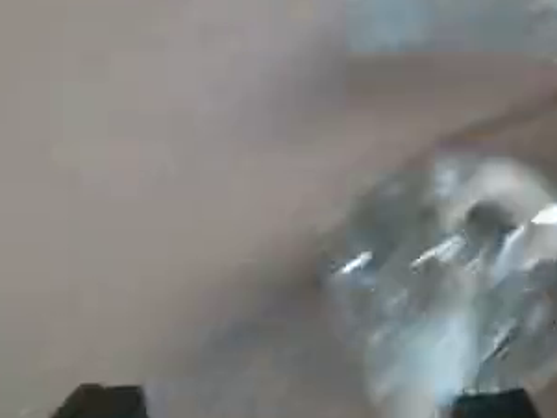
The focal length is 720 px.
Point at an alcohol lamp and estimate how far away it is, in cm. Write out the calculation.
Pixel: (467, 283)
Edges: (324, 270), (538, 389)
Apparent span = √((538 - 324)² + (389 - 270)²) = 245 px
Actual span ≈ 9.1 cm
Depth = focal length × actual span / apparent span = 720 × 9.1 / 245 = 26.7 cm
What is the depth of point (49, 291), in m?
0.281
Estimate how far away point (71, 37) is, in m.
0.259
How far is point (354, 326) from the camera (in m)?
0.269
